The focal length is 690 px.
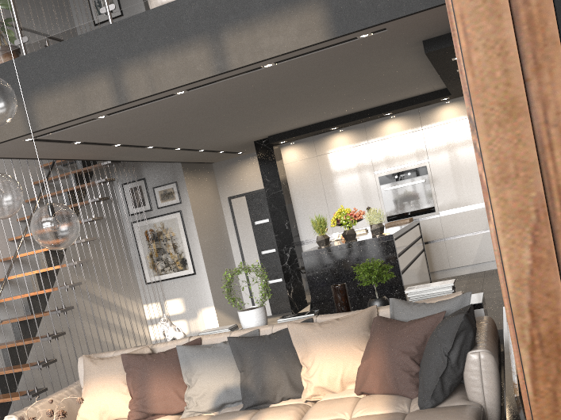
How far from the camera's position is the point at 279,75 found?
579cm

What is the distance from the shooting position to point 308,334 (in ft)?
14.4

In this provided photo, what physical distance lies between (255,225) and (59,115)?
5.94 meters

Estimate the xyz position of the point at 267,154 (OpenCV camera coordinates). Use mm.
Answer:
(-179, -751, 9759)

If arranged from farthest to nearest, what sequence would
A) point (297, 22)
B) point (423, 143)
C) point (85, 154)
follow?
point (423, 143), point (85, 154), point (297, 22)

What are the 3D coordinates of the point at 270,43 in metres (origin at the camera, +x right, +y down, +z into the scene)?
(-0.08, -1.17, 5.09)

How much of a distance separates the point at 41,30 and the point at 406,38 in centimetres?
289

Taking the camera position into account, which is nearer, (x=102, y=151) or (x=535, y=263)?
(x=535, y=263)

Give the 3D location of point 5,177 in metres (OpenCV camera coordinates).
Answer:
(-1.39, -0.16, 3.51)

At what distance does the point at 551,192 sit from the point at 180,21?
196 inches

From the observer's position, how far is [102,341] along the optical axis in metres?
9.45

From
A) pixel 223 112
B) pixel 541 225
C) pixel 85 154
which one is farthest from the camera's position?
pixel 85 154

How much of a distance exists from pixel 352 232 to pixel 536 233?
20.2ft

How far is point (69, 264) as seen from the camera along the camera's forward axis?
7.35 meters

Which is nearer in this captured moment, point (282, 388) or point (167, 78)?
point (282, 388)

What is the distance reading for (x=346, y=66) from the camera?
608cm

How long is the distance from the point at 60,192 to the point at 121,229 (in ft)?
7.33

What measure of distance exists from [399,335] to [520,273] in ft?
11.4

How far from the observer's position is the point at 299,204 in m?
10.0

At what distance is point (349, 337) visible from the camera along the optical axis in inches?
169

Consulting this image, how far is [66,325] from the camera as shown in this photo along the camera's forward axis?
8.78 m

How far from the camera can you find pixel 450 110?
30.6 ft

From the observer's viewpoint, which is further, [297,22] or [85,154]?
[85,154]
